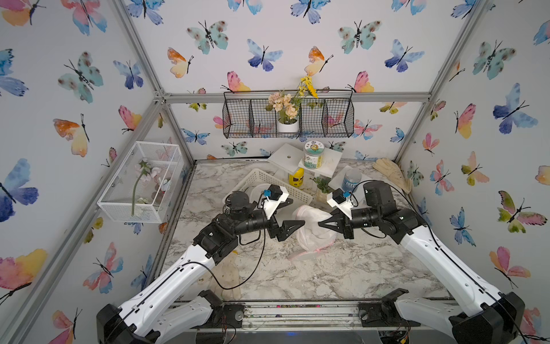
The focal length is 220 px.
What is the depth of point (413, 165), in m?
1.137
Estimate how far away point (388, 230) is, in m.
0.532
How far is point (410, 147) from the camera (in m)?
1.157
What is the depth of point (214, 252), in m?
0.485
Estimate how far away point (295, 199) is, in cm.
104.7
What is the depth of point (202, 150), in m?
1.212
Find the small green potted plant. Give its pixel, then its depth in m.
(322, 183), 1.009 m
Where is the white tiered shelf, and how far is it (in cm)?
(288, 158), 103.3 cm
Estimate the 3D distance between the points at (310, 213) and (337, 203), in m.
0.103
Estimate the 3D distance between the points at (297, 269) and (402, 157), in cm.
86.2
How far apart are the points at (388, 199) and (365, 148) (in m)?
0.686
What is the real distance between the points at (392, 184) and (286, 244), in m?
0.649
